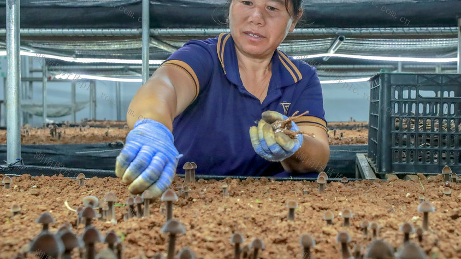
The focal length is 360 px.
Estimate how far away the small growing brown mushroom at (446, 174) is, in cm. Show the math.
Edge pixels: (447, 165), (446, 181)
Physical size ~ 8.0 cm
Size in pixels = sqrt((447 - 446)**2 + (181 - 165)**2) = 16 px
Depth = focal length * physical size / size in pixels = 360 * 8.0 / 16 = 180.0 cm
